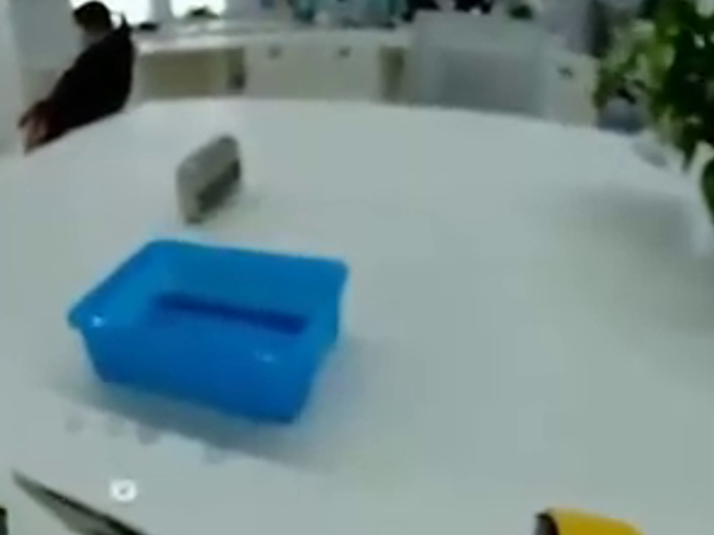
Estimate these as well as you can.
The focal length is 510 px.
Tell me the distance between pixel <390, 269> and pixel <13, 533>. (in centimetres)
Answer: The real-world distance between pixel <390, 269> and pixel <13, 533> is approximately 37.5 cm.
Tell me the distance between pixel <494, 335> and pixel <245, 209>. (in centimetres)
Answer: The real-world distance between pixel <494, 335> and pixel <245, 209> is approximately 33.4 cm.
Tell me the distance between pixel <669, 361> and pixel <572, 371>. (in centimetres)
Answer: The real-world distance between pixel <669, 361> and pixel <572, 371> is approximately 9.7 cm.
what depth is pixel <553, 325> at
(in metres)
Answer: In this image, the depth of pixel <553, 325> is roughly 0.407 m.
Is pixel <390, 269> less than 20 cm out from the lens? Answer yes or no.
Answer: No
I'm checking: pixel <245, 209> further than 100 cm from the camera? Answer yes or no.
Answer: No
